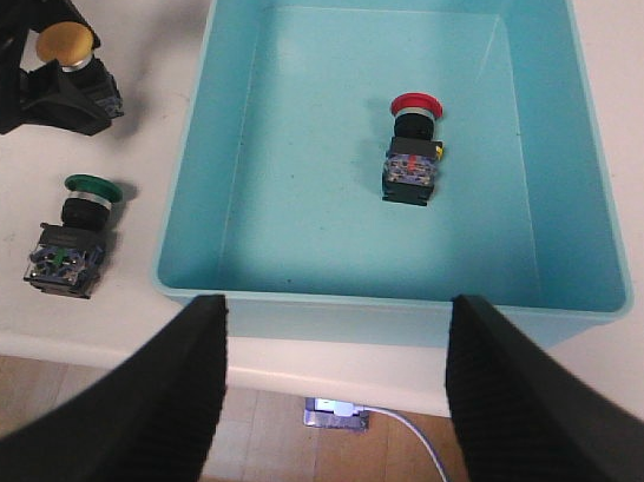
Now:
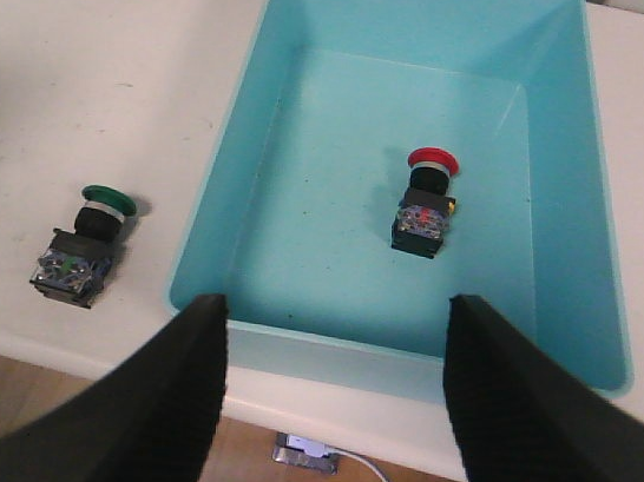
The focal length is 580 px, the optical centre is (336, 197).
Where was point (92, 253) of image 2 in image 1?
[83, 244]
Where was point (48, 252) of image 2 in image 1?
[39, 248]
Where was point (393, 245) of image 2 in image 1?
[384, 197]
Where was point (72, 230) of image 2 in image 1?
[60, 223]
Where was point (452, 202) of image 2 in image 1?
[439, 145]
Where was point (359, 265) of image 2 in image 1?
[352, 222]
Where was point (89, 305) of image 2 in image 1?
[87, 295]
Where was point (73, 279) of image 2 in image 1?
[67, 272]
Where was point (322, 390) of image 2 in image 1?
[330, 349]
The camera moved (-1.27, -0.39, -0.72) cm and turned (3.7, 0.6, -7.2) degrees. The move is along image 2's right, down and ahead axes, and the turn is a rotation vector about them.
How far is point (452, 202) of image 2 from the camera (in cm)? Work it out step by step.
In image 1: (439, 145)
Lens distortion: small
Corrected for the turn = (439, 145) rotated by (-3.7, -0.6, 7.2) degrees = (436, 195)
Shift in x = 436 - 452 = -16 px
Pixels from centre = 436 - 336 = 100 px
Depth = (focal length * move right - pixels from centre * move ahead) / shift = (580 * (-1.27) - 100 * (-0.72)) / (-16) = (-736.6 - (-72)) / (-16) = -664.6 / (-16) = 41.5 cm
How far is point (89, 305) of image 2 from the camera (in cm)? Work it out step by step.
In image 1: (87, 295)
Lens distortion: small
Corrected for the turn = (87, 295) rotated by (-3.7, -0.6, 7.2) degrees = (64, 301)
Shift in x = 64 - 89 = -25 px
Pixels from centre = 64 - 336 = -272 px
Depth = (focal length * move right - pixels from centre * move ahead) / shift = (580 * (-1.27) - (-272) * (-0.72)) / (-25) = (-736.6 - 195.84) / (-25) = -932.44 / (-25) = 37.3 cm
